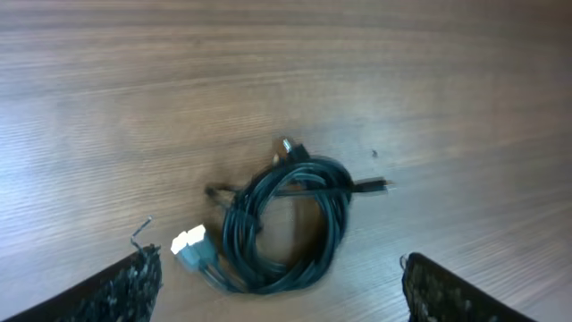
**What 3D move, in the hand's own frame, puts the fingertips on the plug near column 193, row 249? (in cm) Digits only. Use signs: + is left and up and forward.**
+7.3, -9.1, +10.4

